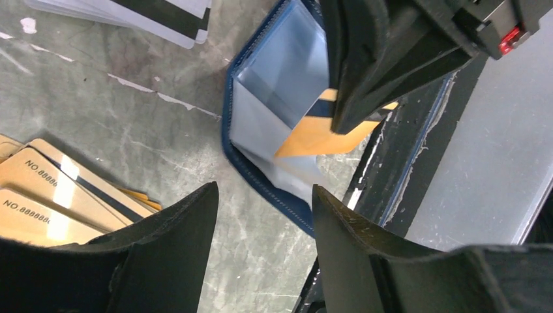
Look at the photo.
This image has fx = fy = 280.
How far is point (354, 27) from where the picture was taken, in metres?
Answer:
0.11 m
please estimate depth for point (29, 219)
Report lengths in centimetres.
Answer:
15 cm
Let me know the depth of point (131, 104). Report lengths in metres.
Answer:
0.17 m
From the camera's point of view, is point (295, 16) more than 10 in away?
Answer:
nope
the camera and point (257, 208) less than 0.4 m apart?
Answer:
yep
